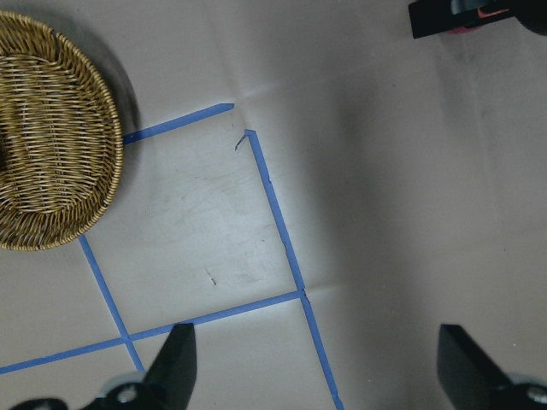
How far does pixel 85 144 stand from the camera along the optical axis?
0.449m

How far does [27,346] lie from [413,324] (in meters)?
0.500

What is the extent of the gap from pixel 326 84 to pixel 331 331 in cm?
29.6

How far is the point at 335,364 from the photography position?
505mm

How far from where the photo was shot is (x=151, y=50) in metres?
0.424

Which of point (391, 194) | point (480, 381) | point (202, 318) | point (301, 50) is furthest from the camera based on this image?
point (202, 318)

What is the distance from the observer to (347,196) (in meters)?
0.451

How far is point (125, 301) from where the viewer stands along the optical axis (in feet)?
1.638

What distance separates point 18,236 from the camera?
18.08 inches

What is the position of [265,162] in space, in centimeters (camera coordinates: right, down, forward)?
(-1.4, -4.7, 44.7)

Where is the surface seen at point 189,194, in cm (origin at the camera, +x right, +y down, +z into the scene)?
(-10.2, -1.2, 46.1)

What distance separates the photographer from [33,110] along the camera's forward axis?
44.2cm

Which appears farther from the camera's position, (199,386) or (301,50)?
(199,386)

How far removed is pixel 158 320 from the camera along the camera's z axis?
0.504 metres

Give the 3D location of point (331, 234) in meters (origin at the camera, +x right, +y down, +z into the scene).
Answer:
(0.063, 0.035, 0.463)

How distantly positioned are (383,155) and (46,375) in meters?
0.524

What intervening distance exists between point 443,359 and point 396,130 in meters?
0.328

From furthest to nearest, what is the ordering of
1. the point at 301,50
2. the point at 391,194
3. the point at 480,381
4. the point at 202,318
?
the point at 202,318, the point at 391,194, the point at 301,50, the point at 480,381

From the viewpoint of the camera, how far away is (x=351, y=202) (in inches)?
17.83

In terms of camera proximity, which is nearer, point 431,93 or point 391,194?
point 431,93

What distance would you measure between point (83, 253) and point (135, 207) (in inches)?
3.59

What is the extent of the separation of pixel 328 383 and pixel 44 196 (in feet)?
1.381

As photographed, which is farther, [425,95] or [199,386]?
[199,386]
